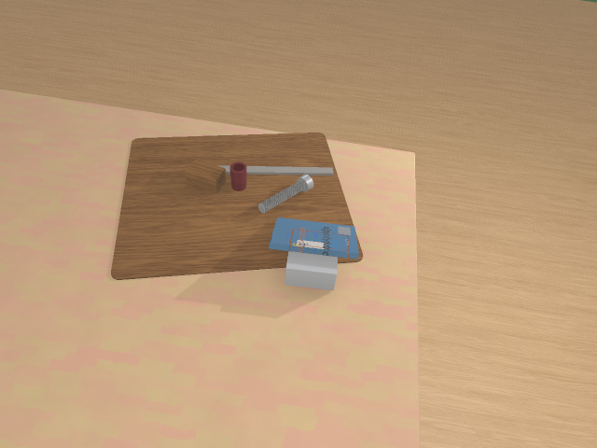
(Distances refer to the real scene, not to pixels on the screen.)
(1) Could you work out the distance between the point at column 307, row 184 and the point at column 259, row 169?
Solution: around 115 millimetres
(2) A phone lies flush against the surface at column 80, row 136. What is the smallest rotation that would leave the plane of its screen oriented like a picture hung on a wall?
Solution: around 90 degrees
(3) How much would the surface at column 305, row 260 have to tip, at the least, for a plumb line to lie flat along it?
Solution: around 90 degrees
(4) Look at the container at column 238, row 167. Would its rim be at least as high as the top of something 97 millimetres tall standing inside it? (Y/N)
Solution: N
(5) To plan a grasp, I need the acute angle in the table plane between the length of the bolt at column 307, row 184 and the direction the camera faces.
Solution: around 42 degrees
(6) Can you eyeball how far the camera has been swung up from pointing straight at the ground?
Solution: around 44 degrees
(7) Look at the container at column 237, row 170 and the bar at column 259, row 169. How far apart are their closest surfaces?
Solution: around 23 millimetres
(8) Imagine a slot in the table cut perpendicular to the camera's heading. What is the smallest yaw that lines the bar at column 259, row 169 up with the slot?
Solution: around 3 degrees
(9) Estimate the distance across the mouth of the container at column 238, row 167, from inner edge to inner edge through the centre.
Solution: around 23 millimetres
